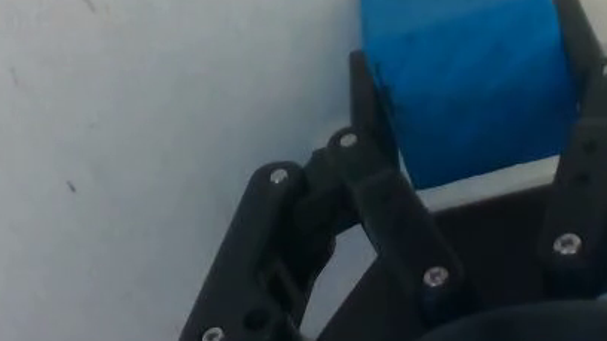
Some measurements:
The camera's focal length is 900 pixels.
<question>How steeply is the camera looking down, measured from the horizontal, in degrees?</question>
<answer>57 degrees.</answer>
